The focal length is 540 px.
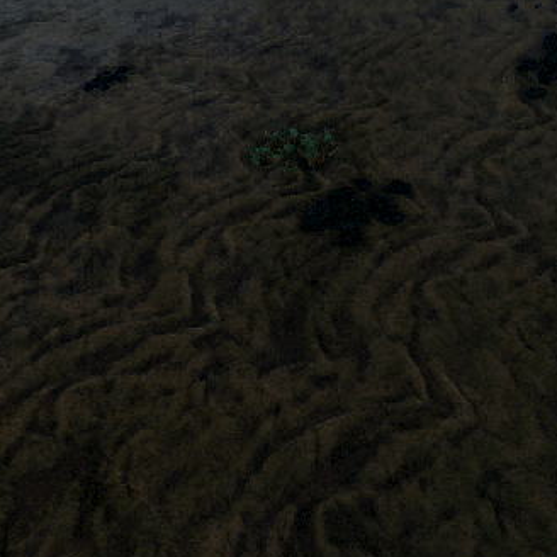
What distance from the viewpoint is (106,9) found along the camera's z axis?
26.1ft

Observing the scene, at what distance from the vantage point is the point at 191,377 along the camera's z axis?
2847mm

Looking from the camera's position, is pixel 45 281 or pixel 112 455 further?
pixel 45 281

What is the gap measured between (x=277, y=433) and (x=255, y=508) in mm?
346

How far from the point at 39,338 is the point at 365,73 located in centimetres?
374

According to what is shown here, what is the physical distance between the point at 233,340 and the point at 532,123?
2.97m

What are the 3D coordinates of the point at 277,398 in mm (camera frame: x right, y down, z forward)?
(8, 560, 2685)

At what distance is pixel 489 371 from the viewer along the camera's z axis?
2.63 m

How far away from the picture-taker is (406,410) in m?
2.54

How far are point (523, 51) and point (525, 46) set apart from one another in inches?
2.6

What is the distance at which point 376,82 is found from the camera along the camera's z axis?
16.5 feet

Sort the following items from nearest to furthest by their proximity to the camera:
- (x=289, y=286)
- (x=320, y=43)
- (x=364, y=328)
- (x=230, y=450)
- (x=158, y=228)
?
1. (x=230, y=450)
2. (x=364, y=328)
3. (x=289, y=286)
4. (x=158, y=228)
5. (x=320, y=43)

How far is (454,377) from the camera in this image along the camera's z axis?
265 centimetres

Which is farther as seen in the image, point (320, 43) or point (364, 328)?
point (320, 43)

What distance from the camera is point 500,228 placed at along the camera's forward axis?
3387mm

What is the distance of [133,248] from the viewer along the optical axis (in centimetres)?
370

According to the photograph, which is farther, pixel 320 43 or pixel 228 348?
pixel 320 43

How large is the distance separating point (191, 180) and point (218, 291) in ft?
4.13

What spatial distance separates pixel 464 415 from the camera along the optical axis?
2.46 m

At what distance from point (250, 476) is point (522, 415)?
1232 millimetres

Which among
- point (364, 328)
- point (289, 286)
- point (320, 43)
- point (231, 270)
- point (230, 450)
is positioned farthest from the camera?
point (320, 43)

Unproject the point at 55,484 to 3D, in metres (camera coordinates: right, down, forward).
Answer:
(-0.93, 0.86, 2.50)

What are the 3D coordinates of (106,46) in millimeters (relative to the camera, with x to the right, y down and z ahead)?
(-2139, -2928, 6762)
